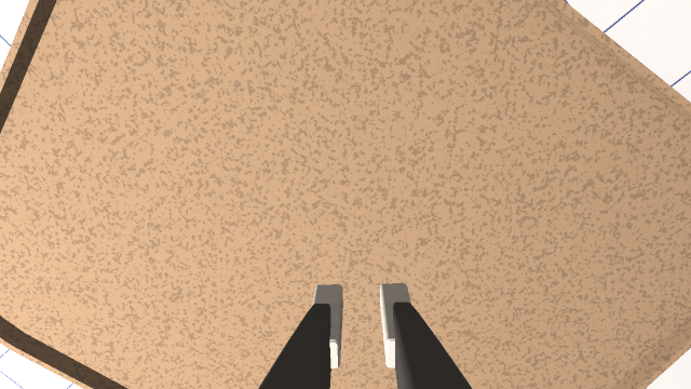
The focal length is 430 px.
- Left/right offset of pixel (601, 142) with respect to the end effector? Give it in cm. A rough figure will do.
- 9cm to the right.
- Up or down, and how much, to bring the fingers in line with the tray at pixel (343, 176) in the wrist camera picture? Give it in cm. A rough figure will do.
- 3cm up in the wrist view.
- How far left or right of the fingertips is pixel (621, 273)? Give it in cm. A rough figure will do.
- Estimate: 11cm to the right.
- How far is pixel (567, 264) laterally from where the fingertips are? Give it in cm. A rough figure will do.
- Estimate: 9cm to the right.
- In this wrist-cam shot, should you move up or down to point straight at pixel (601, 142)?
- Camera frame says up.
